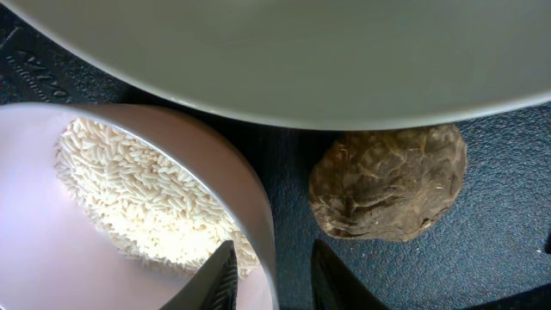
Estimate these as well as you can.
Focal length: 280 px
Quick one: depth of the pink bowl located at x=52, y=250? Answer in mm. 121
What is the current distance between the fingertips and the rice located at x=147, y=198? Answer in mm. 53
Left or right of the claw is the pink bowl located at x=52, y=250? left
